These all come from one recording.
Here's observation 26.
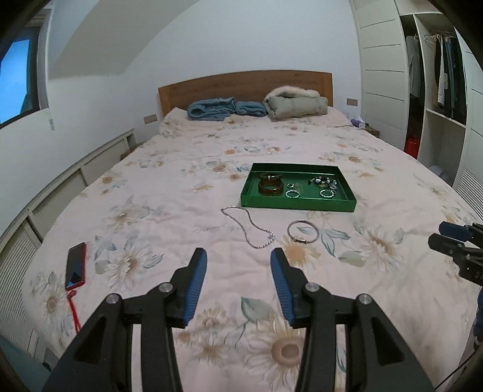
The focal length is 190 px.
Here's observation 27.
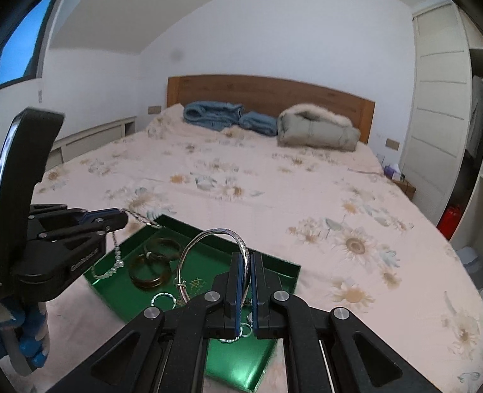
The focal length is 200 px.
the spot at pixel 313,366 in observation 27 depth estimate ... 3.5 cm
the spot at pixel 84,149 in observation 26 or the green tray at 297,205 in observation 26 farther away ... the spot at pixel 84,149 in observation 26
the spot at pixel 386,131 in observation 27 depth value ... 137.0 cm
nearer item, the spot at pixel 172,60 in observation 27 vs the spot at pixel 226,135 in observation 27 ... the spot at pixel 226,135 in observation 27
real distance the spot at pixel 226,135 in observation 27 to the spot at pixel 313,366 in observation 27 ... 129.8 cm
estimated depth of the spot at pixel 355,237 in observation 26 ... 34.2 cm
